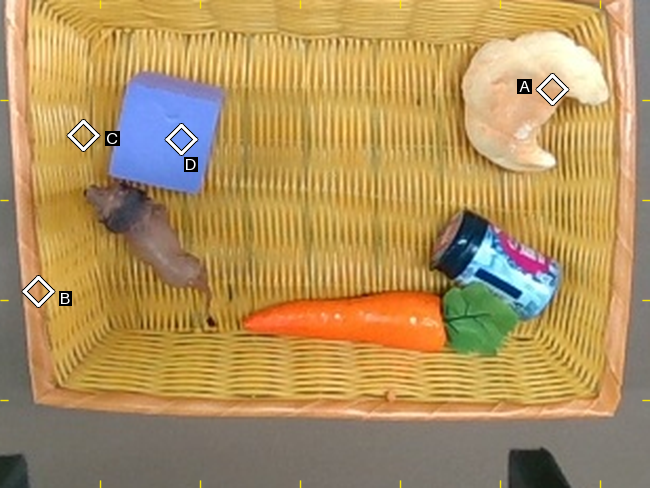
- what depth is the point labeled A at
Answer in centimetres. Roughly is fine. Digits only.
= 51
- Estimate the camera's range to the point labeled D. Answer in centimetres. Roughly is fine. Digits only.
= 51
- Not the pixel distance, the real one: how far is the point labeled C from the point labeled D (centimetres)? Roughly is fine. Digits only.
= 9
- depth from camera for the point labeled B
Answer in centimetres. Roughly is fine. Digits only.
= 53
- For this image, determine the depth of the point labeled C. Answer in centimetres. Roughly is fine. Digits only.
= 56
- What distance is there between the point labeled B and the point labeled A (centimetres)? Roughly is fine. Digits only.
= 35
